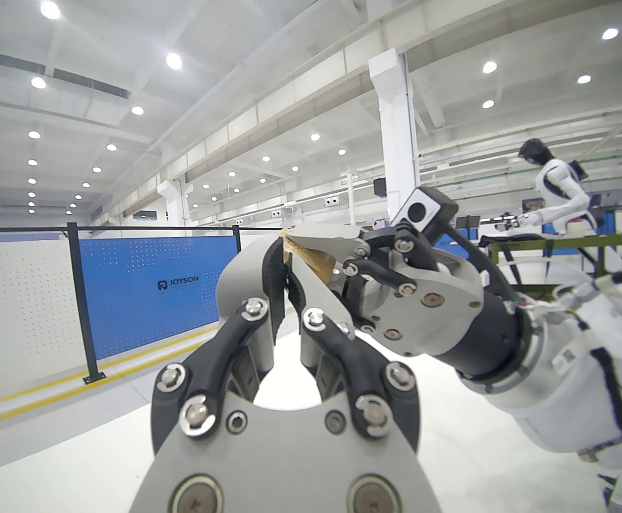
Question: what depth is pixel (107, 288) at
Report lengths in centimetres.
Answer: 172.9 centimetres or so.

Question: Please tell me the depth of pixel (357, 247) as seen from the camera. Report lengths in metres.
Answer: Approximately 0.140 metres.

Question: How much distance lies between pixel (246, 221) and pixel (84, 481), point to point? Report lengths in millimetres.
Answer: I'd say 6699 millimetres.

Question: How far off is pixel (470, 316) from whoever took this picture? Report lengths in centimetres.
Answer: Depth: 12.8 centimetres.

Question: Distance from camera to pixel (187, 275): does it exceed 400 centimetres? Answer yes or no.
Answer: No

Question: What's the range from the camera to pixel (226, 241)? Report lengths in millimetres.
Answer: I'd estimate 2596 millimetres.

